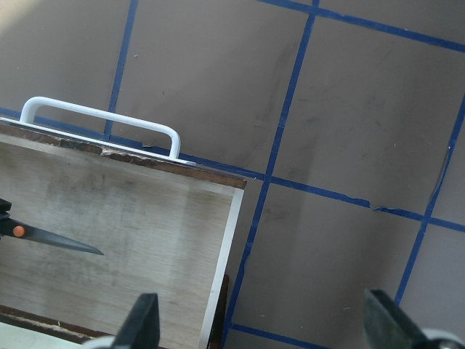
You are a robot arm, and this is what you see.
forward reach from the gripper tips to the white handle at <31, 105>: 19.3 cm
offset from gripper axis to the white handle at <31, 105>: 22.0 cm left, 10.9 cm up
